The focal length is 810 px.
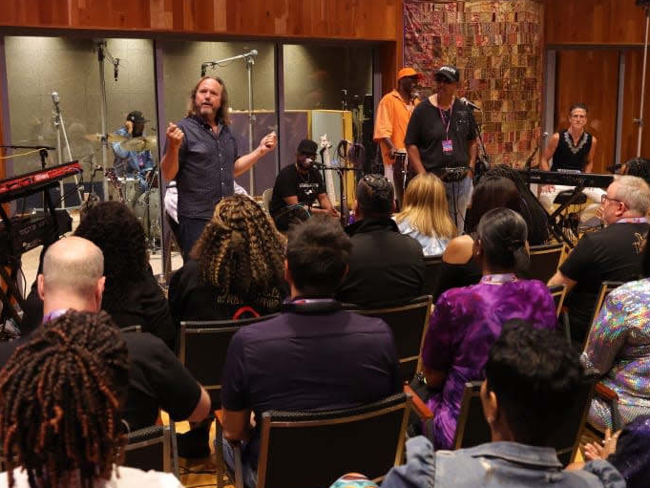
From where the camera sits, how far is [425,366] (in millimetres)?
2995

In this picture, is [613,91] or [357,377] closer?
[357,377]

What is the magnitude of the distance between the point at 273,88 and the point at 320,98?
2.25 ft

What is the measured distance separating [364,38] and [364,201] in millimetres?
5333

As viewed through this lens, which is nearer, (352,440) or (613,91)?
(352,440)

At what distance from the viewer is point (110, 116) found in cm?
697

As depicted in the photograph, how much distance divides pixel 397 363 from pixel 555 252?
7.71 feet

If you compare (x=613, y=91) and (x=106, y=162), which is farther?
(x=613, y=91)

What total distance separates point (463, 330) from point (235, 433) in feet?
2.87

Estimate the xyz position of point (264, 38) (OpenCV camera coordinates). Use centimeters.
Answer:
(-59, -200, 784)

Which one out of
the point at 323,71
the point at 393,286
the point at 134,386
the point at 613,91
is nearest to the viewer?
the point at 134,386

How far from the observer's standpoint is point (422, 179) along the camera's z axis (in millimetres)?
4513

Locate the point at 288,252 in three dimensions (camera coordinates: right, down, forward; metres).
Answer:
(-0.12, 0.03, 2.59)

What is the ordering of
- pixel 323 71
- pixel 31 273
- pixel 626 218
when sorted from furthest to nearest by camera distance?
pixel 323 71 > pixel 31 273 > pixel 626 218

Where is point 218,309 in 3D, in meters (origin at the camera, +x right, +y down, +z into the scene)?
(-0.45, 0.27, 3.37)

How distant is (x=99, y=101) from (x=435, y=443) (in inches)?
196

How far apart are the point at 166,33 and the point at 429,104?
2.36 m

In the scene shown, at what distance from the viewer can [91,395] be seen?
1.45 m

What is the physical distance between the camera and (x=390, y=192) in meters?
3.76

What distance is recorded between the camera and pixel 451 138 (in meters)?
6.79

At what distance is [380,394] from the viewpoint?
2.55 meters

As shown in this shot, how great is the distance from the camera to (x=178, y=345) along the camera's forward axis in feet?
11.3

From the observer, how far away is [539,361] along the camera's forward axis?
166 cm
